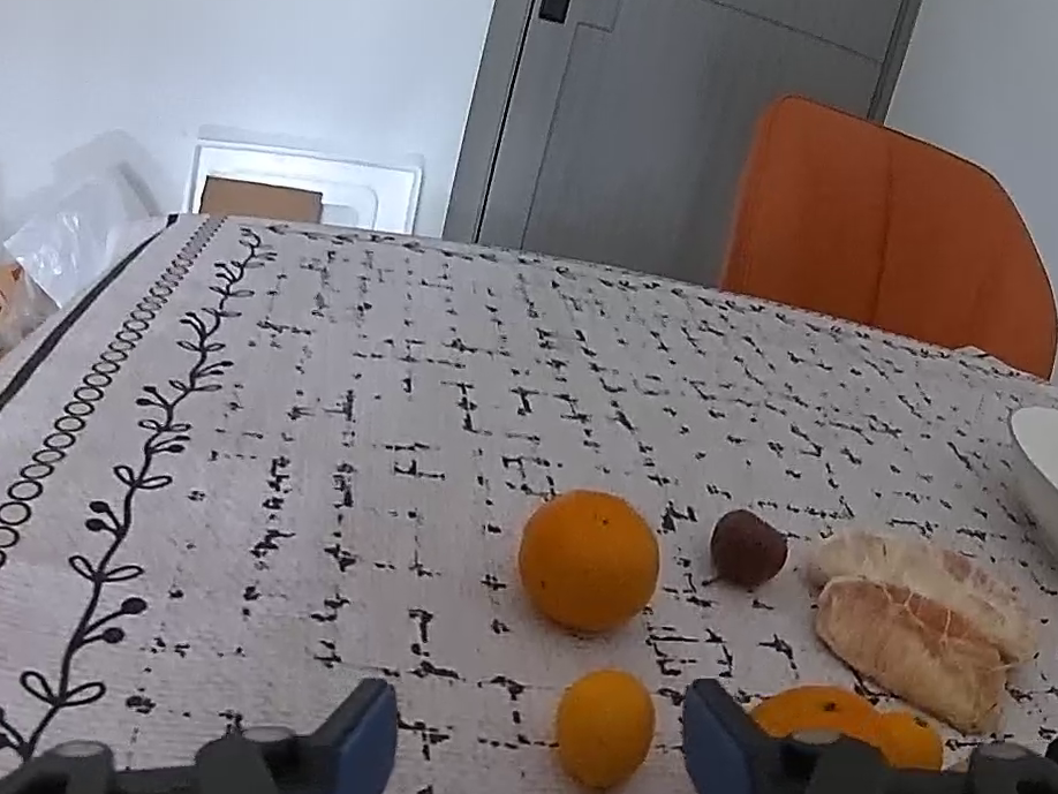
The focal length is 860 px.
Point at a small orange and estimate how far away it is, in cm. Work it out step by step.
Location: (606, 726)
Opposite edges: (605, 670), (605, 793)
Size in pixels = 793 - 670 = 123 px
Real size ≈ 2.8 cm
Distance from the camera = focal length · real size / size in pixels = 860 · 2.8 / 123 = 19.6 cm
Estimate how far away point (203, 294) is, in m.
0.37
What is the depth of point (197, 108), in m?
1.47
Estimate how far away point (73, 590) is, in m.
0.20
